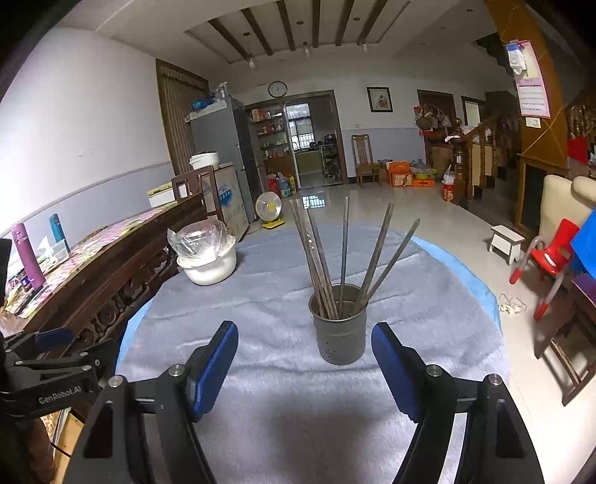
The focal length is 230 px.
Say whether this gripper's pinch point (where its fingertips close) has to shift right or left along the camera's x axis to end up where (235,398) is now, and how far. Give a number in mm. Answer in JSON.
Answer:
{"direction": "left", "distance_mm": 100}

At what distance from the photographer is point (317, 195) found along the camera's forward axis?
4026 mm

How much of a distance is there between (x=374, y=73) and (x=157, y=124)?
13.429 feet

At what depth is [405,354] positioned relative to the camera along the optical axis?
0.086 metres

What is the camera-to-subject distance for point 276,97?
3.666m

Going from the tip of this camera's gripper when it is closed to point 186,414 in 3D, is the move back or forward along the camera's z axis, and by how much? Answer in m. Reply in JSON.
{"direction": "back", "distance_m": 0.073}

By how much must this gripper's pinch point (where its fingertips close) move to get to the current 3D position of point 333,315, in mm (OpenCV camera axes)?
(45, 40, 198)

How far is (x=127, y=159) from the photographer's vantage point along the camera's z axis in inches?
56.85

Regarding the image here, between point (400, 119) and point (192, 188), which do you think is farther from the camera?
point (400, 119)

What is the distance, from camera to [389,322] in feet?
1.237

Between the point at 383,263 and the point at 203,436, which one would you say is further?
the point at 383,263

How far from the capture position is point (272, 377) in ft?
1.040

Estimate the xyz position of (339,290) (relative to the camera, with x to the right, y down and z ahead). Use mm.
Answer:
(56, 41, 336)

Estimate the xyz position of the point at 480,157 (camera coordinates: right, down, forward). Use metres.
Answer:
(2.393, -1.411, 2.123)

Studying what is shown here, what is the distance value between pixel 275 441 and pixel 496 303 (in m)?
0.451

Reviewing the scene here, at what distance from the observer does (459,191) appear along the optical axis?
8.382ft

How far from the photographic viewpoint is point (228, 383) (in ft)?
1.031

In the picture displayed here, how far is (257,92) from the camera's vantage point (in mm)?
3594

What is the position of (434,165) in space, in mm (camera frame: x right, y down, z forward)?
(2806, -2052, 3935)

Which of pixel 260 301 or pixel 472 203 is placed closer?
pixel 260 301

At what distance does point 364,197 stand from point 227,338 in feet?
12.128

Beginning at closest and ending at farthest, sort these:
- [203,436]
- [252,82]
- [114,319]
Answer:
[203,436]
[114,319]
[252,82]

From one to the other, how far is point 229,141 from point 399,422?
311.6 cm

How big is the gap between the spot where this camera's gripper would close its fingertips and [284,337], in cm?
28.2

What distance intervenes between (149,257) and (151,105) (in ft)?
7.514

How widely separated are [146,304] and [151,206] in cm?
171.2

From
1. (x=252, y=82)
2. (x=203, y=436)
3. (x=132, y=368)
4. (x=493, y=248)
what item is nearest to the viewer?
(x=203, y=436)
